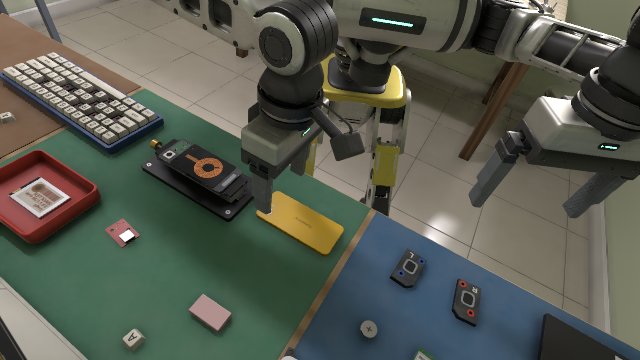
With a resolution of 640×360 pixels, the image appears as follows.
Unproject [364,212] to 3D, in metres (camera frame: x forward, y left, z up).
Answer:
(0.547, -0.071, -0.052)

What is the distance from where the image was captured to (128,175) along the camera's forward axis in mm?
528

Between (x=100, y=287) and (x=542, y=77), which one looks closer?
(x=100, y=287)

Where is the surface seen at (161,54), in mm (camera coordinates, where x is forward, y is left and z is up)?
(2209, 1021, 809)

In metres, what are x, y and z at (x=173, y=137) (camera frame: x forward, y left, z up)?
(0.597, 0.255, 0.074)

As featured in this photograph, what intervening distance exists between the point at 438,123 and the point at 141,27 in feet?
6.99

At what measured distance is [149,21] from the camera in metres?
2.47

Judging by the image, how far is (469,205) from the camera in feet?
5.60

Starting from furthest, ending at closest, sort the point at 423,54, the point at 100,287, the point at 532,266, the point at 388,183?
the point at 423,54 → the point at 532,266 → the point at 388,183 → the point at 100,287

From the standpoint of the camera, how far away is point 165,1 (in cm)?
34.0

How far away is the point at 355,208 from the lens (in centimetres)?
54.9

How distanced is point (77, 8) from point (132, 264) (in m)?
2.77

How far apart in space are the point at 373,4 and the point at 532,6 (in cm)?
128.2

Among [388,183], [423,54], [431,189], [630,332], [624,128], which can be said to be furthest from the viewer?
[423,54]

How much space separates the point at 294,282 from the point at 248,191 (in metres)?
0.16

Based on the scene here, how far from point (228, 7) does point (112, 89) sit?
423 millimetres

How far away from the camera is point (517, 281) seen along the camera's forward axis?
1.45 metres

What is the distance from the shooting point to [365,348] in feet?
1.34

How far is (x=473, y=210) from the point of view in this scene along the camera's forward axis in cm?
168.7

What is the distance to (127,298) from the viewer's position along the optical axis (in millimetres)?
407

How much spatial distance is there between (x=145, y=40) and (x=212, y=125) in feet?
6.88

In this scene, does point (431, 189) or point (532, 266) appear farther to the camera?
point (431, 189)

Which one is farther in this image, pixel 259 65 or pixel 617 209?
pixel 259 65
